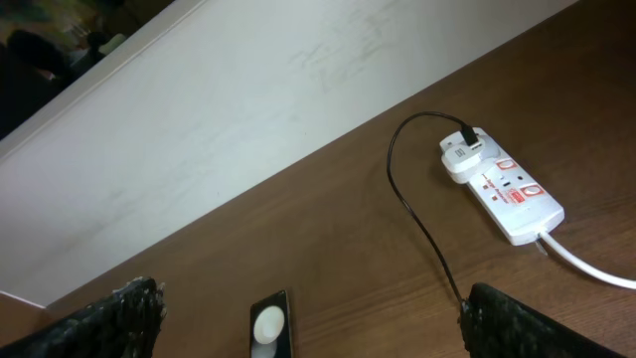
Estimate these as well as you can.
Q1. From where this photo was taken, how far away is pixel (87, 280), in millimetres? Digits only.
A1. 912

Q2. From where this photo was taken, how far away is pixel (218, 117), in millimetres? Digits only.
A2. 674

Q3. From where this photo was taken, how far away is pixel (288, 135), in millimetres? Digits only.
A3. 720

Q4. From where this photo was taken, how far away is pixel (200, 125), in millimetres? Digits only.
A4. 680

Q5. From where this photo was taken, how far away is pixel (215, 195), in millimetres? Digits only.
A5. 791

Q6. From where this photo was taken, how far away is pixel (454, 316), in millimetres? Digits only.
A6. 365

